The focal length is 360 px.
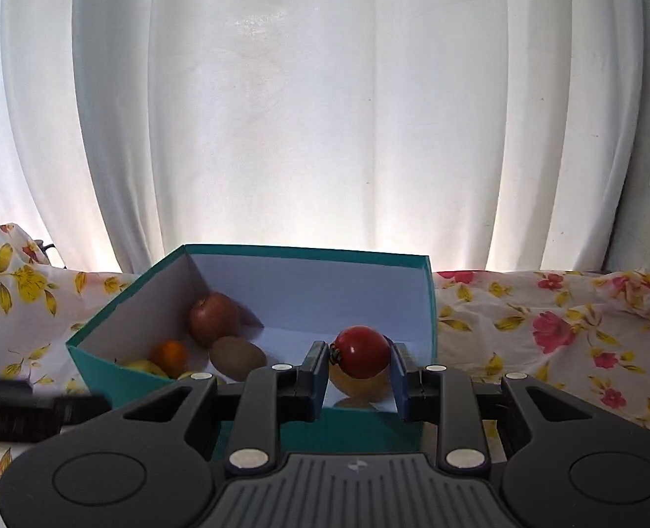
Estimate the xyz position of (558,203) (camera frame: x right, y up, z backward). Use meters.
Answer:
(0.351, 0.092, -0.473)

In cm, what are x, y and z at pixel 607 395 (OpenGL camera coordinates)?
(29.2, -13.9, -28.2)

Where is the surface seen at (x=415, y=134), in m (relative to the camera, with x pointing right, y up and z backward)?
(0.114, 0.166, -0.440)

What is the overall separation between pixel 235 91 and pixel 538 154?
408 millimetres

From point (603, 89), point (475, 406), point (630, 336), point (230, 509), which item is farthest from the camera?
point (603, 89)

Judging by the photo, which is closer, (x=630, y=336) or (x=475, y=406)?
(x=475, y=406)

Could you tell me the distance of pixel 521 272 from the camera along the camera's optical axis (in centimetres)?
51.3

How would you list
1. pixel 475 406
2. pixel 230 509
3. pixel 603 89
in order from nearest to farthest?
pixel 230 509 < pixel 475 406 < pixel 603 89

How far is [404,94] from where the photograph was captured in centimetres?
41.7

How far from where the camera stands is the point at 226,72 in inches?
16.06

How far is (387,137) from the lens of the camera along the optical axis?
1.475 feet

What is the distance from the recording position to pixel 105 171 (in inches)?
18.10

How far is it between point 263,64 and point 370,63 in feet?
0.433

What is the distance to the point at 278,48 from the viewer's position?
39.6 cm

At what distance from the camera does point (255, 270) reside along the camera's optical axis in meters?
0.412

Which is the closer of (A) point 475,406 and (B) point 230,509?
(B) point 230,509

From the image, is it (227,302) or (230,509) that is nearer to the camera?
(230,509)

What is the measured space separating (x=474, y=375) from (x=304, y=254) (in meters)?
0.219

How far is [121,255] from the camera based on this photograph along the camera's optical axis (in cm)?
54.1

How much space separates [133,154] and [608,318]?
710 millimetres

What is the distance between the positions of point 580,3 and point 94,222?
821 mm

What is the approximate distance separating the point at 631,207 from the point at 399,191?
0.387m

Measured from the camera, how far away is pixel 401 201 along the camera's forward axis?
491mm
